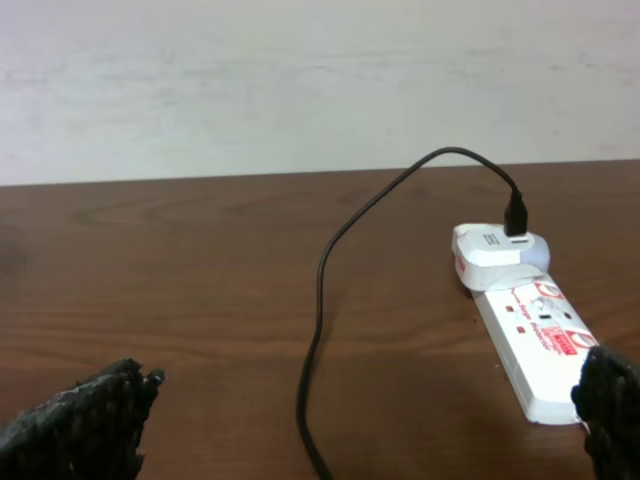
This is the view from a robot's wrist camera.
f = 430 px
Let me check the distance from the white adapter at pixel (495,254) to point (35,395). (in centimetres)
35.0 cm
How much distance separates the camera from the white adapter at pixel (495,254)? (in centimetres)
32.2 cm
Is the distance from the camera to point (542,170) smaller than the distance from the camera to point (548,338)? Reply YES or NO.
NO
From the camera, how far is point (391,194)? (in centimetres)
54.8 cm
